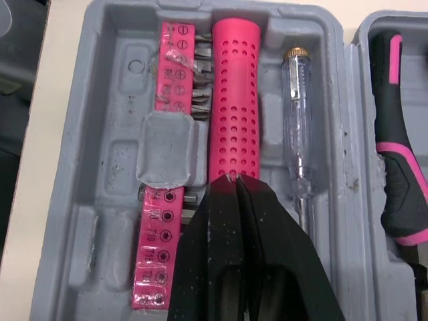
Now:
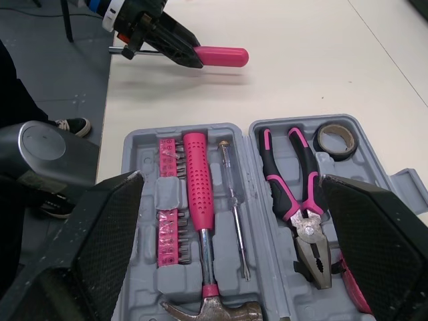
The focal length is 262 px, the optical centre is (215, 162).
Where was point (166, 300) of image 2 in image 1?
out of view
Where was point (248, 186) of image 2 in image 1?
[342, 162]
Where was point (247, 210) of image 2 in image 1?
[332, 216]
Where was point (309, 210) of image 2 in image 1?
out of view
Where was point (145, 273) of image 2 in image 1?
[105, 309]
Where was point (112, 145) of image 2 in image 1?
[70, 22]
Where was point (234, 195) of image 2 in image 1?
[305, 174]
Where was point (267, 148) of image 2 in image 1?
[394, 81]
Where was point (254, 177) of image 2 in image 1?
[356, 144]
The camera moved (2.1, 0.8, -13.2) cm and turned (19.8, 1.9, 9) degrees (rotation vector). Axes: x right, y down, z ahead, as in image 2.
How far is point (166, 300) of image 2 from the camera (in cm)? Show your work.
In image 1: out of view, so can't triangulate
Estimated depth ~ 19.7 cm
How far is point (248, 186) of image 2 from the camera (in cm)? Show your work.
In image 1: (342, 162)
Lens distortion: small
With the camera's turn undone = (342, 162) rotated by (-19.8, -1.9, -9) degrees = (343, 235)
Parallax in x = 343 - 248 = 95 px
Pixels from centre = 343 - 215 = 128 px
Depth = (focal length * move right - pixels from centre * move ahead) / parallax = (262 * 2.1 - 128 * (-13.2)) / 95 = (550.2 - (-1689.6)) / 95 = 2239.8 / 95 = 23.6 cm
